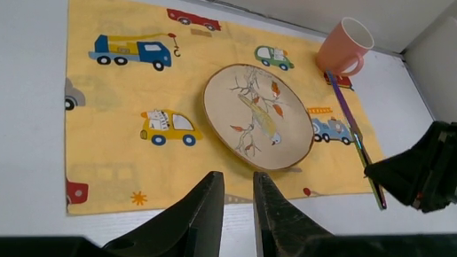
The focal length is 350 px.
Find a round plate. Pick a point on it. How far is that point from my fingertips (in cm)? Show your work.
Where the fingertips would meet: at (236, 177), depth ~ 14.9 cm
Round plate: at (256, 114), depth ~ 57.0 cm
Ahead = object depth - fingertip depth = 57.0 - 14.9 = 42.1 cm
Right of the fingertips ~ 1.7 cm
Down from the fingertips ~ -5.7 cm
Straight-line distance = sqrt(ahead**2 + right**2 + down**2) = sqrt(42.1**2 + 1.7**2 + (-5.7)**2) = 42.5 cm
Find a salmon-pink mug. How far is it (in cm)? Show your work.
Position in the image: (345, 48)
Edges: (333, 73), (359, 22)
Apparent size = sqrt((359 - 333)**2 + (73 - 22)**2) = 57 px
Actual size ~ 11.3 cm
Distance = focal length * actual size / apparent size = 350 * 11.3 / 57 = 69.4 cm
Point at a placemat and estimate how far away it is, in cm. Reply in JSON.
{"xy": [142, 143], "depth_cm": 45.3}
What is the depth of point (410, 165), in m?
0.399
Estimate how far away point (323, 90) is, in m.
0.702
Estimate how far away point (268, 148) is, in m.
0.544
